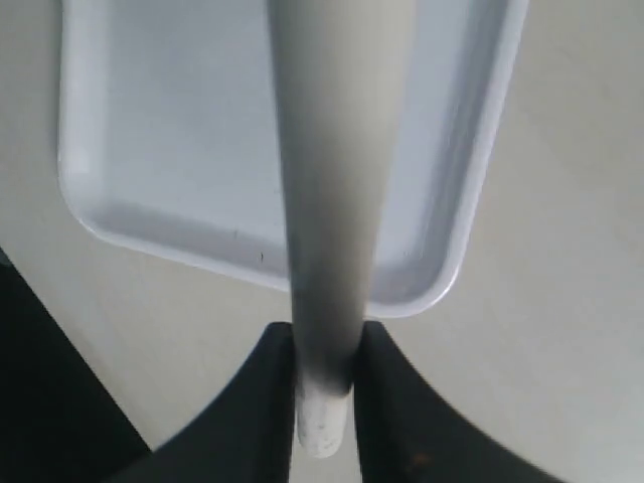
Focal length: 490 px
Prompt: how far past point x=573, y=224 is point x=92, y=55, depth-wise
(in cm) Return JSON.
Response: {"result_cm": 4.0}

Prompt: Camera distance of point x=73, y=457, in cm? Return JSON.
Response: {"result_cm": 29.6}

Prompt: 10 cm: is point x=249, y=59 farther than that from the camera? Return JSON.
Response: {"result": true}

